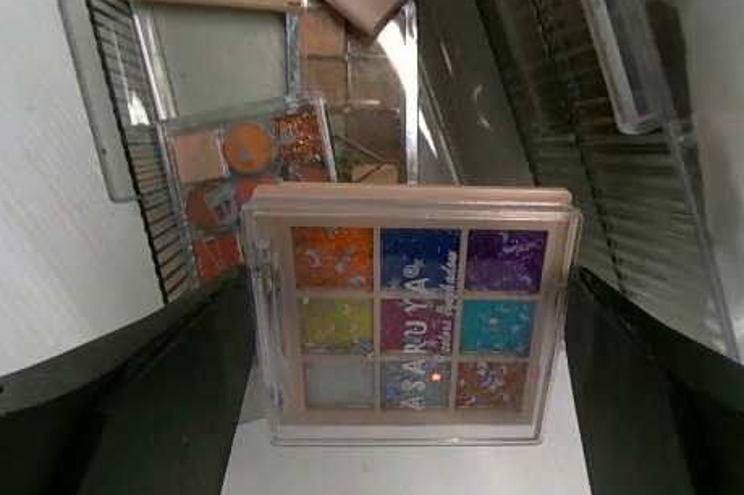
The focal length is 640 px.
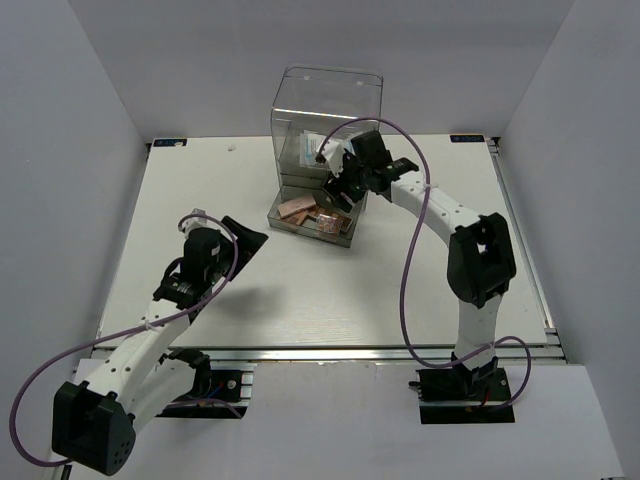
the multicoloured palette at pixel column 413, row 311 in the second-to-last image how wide 6.8 cm
